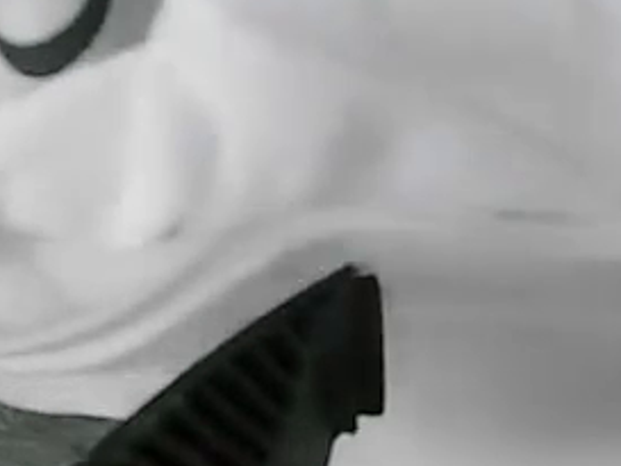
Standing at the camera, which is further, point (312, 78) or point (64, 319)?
point (64, 319)

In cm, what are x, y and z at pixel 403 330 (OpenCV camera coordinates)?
(1.2, 1.3, 13.7)

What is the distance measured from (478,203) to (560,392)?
3.2cm

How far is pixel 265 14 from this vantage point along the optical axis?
0.111 meters

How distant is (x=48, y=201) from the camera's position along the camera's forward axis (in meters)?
0.128

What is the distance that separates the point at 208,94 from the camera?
0.119m

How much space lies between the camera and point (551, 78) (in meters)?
0.112

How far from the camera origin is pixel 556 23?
0.107 meters

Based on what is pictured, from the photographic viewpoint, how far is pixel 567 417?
0.141 m

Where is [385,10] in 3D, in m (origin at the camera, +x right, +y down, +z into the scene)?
(0.008, -0.024, 0.108)

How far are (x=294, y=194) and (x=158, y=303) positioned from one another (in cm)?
2.4

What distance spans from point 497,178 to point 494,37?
0.062 ft

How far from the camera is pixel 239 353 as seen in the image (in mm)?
117

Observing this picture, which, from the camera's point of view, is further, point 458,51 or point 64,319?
point 64,319

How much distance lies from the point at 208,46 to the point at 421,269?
0.127 ft

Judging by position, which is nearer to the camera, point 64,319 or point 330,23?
point 330,23

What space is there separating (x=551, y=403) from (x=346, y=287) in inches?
1.40

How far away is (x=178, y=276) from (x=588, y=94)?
56 mm

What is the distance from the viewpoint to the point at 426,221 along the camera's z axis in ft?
0.414

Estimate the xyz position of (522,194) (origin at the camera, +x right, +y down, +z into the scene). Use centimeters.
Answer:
(2.5, -0.5, 12.2)

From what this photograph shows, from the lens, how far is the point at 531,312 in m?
0.130
